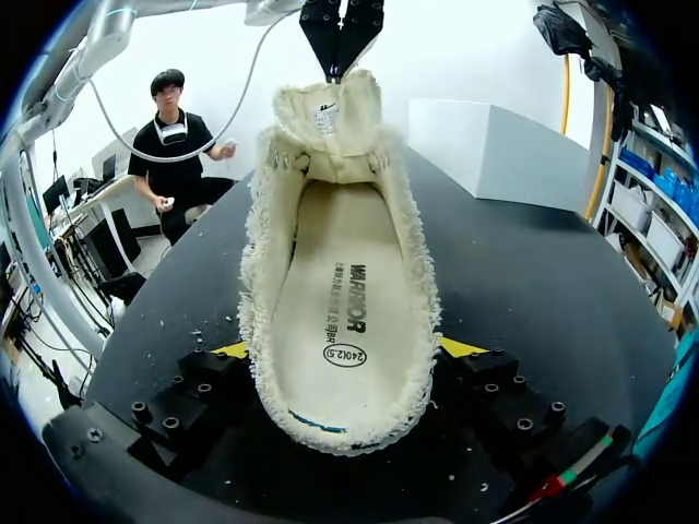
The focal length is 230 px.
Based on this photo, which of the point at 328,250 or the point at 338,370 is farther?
the point at 328,250

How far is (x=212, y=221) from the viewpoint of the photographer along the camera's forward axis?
0.242 meters

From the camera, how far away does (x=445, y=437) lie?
75mm

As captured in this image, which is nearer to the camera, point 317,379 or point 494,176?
point 317,379

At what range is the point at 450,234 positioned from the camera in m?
0.213

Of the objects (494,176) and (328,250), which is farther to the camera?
(494,176)

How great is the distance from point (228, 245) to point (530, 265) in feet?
0.952

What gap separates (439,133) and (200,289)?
1.482 feet

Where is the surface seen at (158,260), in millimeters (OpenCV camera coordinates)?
(-1530, 10, 1361)

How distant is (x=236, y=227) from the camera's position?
0.737 ft

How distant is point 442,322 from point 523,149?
0.995ft

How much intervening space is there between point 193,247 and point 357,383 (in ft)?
0.692

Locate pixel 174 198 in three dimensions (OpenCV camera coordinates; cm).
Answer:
(-91.9, -31.6, 90.5)

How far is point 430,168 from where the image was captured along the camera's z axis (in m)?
0.397

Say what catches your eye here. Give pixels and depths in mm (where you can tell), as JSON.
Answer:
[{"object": "raised tongue", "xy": [328, 120]}, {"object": "insole", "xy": [340, 295], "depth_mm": 112}]

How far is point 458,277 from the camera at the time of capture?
0.164 metres

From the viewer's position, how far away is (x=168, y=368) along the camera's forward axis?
0.096m

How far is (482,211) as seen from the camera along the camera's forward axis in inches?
10.21
